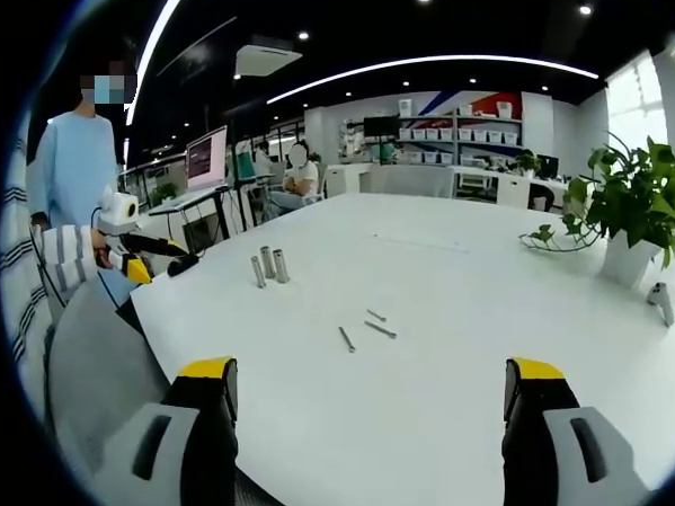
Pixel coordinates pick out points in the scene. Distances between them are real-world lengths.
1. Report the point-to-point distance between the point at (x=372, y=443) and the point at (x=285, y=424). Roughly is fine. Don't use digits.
nine centimetres
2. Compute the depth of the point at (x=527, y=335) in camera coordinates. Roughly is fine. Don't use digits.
twenty-four centimetres
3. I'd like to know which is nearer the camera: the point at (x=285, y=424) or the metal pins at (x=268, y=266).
the point at (x=285, y=424)
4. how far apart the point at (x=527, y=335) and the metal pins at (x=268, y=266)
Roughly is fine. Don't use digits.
forty-eight centimetres
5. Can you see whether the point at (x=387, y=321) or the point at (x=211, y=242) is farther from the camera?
the point at (x=211, y=242)
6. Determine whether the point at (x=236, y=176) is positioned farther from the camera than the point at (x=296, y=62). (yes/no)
no
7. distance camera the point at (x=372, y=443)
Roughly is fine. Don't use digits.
sixteen centimetres
